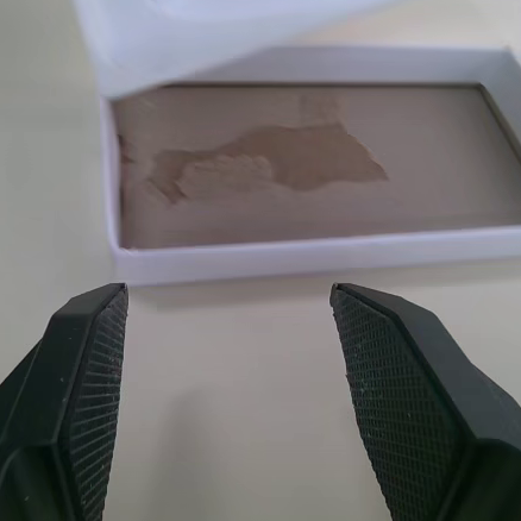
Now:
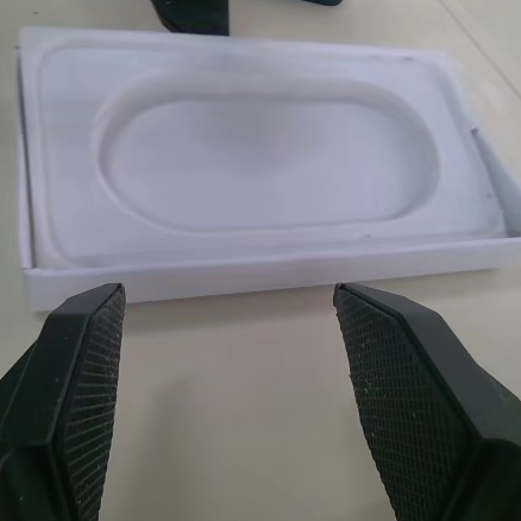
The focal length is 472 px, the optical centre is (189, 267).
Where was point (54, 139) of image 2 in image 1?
moved
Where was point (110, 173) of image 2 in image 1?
moved
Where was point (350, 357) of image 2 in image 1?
on the gripper
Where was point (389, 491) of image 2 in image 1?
on the gripper
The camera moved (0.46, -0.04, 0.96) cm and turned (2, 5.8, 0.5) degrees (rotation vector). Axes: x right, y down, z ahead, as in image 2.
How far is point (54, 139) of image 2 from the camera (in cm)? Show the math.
Same point in image 1: it moved, so can't triangulate
Estimated depth ≈ 15.4 cm
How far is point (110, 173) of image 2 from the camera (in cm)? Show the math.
Same point in image 1: it moved, so can't triangulate
Estimated depth ≈ 15.9 cm
